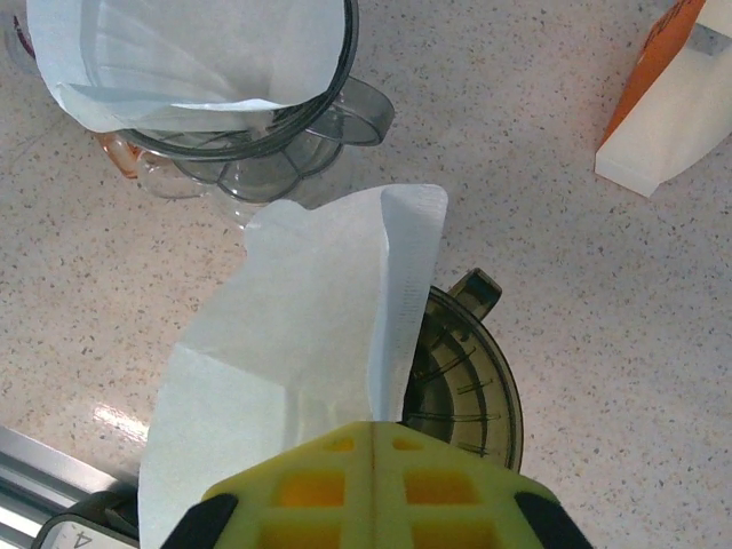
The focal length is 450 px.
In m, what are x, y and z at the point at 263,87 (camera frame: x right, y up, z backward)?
(-0.051, 0.095, -0.220)

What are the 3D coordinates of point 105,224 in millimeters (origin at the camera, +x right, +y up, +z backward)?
(-191, 40, -323)

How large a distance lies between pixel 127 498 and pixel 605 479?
1.081ft

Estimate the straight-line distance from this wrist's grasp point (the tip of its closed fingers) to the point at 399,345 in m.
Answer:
0.027

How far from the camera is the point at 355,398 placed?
0.108 meters

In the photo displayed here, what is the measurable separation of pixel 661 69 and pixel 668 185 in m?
0.096

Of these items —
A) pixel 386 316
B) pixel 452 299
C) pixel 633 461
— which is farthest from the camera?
pixel 633 461

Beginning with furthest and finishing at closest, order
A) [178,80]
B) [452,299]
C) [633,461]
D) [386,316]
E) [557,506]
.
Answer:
[633,461] → [178,80] → [452,299] → [386,316] → [557,506]

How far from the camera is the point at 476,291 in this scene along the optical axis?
163mm

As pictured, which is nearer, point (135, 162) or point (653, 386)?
point (135, 162)

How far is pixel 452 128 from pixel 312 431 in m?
0.283

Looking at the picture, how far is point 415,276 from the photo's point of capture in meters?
0.114

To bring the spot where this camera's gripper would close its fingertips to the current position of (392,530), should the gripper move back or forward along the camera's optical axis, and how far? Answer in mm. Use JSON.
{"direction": "back", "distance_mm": 38}

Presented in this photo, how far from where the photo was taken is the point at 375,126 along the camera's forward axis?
0.175 m

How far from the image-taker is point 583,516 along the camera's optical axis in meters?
0.308

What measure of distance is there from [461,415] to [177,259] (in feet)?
0.787

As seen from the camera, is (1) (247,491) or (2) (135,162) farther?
(2) (135,162)

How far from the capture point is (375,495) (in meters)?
0.062

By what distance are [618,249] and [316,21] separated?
0.278 m

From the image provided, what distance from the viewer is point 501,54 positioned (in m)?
0.344

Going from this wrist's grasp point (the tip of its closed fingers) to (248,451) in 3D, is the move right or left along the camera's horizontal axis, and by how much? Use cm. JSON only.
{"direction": "left", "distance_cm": 3.1}

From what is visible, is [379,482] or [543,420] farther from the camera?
[543,420]

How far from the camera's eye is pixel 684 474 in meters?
0.313

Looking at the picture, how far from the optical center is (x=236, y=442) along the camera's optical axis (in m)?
0.112

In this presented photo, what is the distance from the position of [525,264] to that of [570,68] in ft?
0.524

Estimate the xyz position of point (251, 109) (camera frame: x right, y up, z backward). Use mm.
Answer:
(-38, 56, -146)

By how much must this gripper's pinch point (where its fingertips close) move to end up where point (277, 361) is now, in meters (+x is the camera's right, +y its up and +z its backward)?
(-0.024, 0.014, -0.020)
